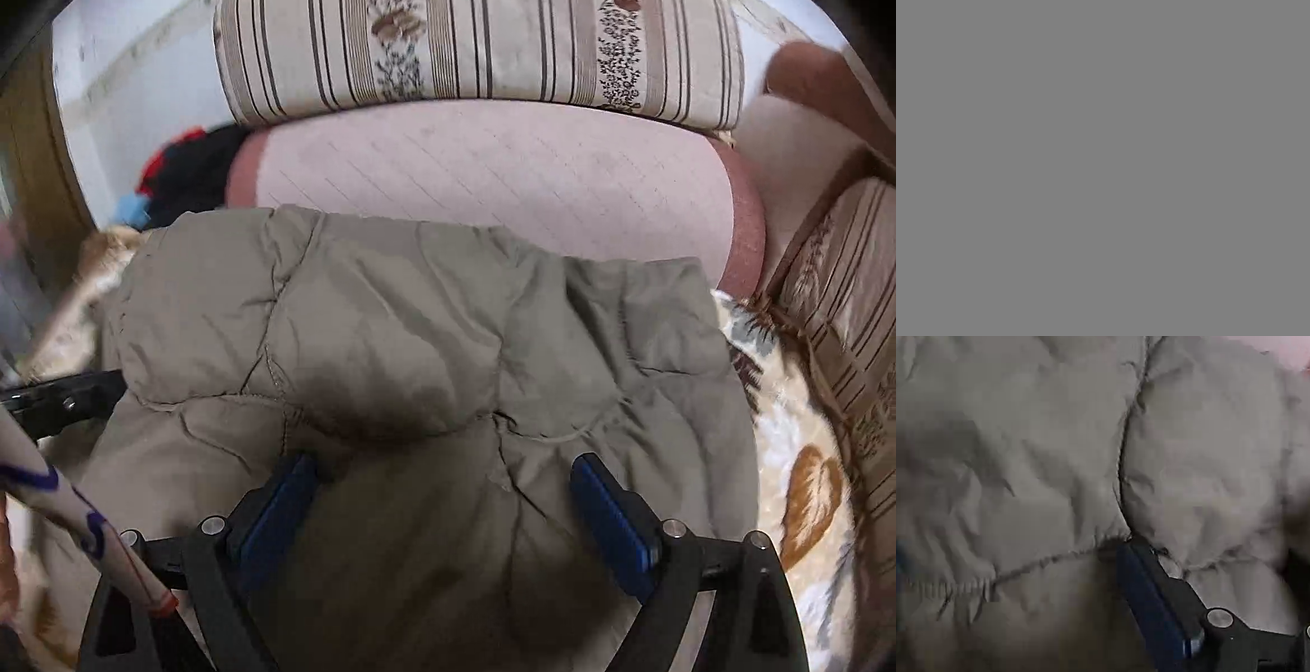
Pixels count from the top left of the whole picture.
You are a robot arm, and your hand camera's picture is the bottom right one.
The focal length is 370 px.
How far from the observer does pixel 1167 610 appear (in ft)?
0.281

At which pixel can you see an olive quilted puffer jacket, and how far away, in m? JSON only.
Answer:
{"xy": [1011, 435], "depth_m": 0.114}

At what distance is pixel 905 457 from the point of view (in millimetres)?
106

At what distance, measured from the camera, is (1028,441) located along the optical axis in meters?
0.116

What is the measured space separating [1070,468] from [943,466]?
4.2 centimetres

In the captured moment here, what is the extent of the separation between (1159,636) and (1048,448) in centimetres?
6.8

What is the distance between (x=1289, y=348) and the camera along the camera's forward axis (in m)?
0.479

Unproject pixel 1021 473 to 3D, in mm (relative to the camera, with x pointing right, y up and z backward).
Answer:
(-26, 10, -115)

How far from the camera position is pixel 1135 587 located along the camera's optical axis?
103mm

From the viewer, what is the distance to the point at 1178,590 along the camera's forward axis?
9.2cm

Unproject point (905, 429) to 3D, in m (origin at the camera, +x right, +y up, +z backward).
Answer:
(-0.064, 0.023, -0.106)

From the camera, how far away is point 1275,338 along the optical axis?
45.6 cm

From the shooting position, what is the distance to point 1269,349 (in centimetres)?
47.1
